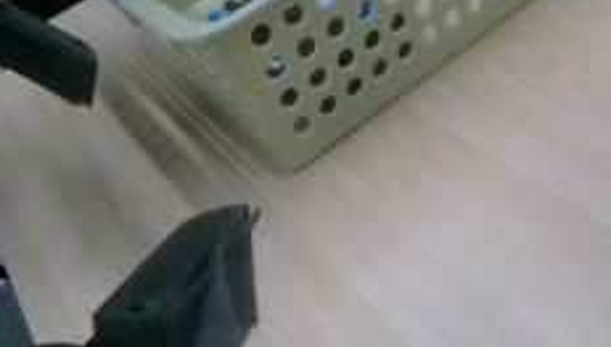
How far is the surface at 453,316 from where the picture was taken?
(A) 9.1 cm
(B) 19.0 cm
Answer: B
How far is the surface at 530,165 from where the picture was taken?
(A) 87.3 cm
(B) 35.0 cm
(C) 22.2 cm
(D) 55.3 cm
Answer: C
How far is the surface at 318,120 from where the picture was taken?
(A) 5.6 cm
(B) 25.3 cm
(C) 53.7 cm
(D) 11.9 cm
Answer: B
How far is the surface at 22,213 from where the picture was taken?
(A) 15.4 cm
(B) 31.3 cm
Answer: B
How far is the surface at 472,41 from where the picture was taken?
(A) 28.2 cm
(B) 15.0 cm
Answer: A
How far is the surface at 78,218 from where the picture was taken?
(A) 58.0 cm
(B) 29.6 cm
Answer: B
